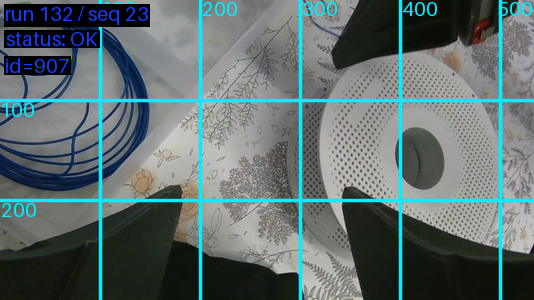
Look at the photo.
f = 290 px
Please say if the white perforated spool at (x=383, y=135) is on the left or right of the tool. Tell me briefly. Pretty sure it's right.
